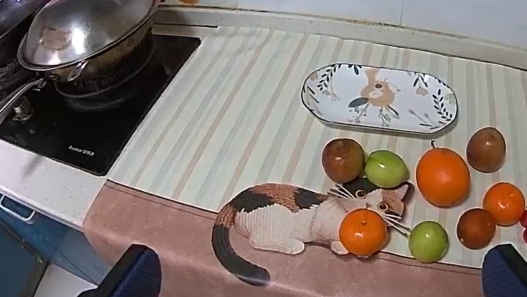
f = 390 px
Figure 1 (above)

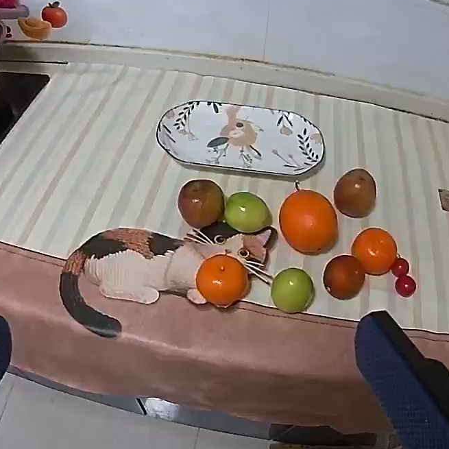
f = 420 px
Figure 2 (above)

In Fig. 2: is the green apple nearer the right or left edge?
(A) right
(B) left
A
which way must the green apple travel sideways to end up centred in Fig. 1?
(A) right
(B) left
B
